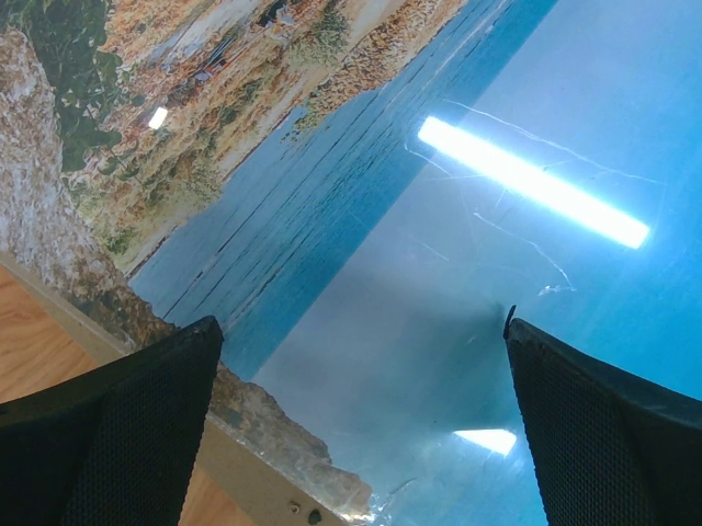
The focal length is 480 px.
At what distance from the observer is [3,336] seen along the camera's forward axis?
16.3 cm

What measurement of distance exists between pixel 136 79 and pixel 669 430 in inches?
6.44

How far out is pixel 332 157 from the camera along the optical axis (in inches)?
5.95

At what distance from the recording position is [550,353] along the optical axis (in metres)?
0.113

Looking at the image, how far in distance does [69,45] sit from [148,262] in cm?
7.2

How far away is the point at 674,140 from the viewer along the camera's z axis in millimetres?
148

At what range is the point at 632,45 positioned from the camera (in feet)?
0.477

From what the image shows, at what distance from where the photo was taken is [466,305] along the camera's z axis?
15.4 centimetres

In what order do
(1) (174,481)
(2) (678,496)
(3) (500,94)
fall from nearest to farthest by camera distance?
1. (2) (678,496)
2. (1) (174,481)
3. (3) (500,94)

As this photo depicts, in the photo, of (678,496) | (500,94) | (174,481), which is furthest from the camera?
(500,94)

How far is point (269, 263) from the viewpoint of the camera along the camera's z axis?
0.154 m

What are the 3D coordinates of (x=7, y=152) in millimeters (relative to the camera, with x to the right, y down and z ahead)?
(-109, -35, 152)

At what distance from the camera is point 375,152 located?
0.495 ft

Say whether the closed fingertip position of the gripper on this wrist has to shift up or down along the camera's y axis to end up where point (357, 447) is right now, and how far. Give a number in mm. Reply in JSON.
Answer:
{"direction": "down", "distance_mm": 43}

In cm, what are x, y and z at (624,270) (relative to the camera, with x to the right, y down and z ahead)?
(9.0, 0.2, 15.2)

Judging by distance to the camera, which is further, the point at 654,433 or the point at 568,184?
the point at 568,184

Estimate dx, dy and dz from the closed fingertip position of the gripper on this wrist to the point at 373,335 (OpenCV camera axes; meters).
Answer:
(0.004, 0.004, 0.007)

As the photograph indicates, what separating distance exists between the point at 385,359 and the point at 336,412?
0.025m

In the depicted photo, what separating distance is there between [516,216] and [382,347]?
61 mm

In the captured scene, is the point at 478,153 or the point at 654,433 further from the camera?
the point at 478,153

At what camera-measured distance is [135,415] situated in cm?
9.5

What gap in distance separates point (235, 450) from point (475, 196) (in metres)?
0.117

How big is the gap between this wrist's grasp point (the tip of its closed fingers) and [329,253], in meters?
0.026

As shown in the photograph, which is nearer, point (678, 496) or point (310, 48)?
point (678, 496)

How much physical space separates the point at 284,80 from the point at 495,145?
0.070 meters

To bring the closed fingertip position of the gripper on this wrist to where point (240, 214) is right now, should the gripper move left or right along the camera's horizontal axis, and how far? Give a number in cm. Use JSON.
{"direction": "left", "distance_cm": 3.9}

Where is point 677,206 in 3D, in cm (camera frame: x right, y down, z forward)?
(10.6, -1.8, 14.9)
